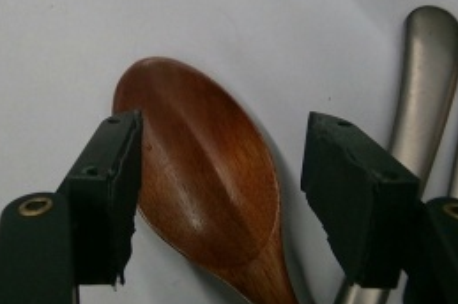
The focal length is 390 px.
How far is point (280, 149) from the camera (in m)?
0.114
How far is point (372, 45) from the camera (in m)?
0.131
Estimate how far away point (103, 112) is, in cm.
13.2
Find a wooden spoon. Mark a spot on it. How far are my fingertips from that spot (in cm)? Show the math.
Where the fingertips would meet: at (215, 133), depth ≈ 11.2 cm
Wooden spoon: at (209, 186), depth ≈ 10.0 cm
Ahead = object depth - fingertip depth = 10.0 - 11.2 = -1.2 cm
Right of the fingertips ≈ -0.3 cm
Down from the fingertips ≈ 1.3 cm
Total distance = sqrt(ahead^2 + right^2 + down^2) = sqrt((-1.2)^2 + (-0.3)^2 + 1.3^2) = 1.8 cm
